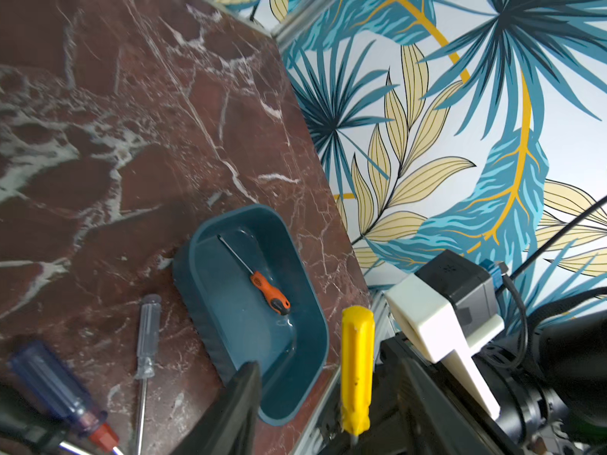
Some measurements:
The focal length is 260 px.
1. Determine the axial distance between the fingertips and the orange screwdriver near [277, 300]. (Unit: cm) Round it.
Roughly 24 cm ahead of the tips.
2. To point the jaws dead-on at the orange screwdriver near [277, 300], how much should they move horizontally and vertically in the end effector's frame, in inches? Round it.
Move the gripper 3 in left and 7 in down.
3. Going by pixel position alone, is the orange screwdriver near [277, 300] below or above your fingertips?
In the frame, the orange screwdriver near [277, 300] is above the fingertips.
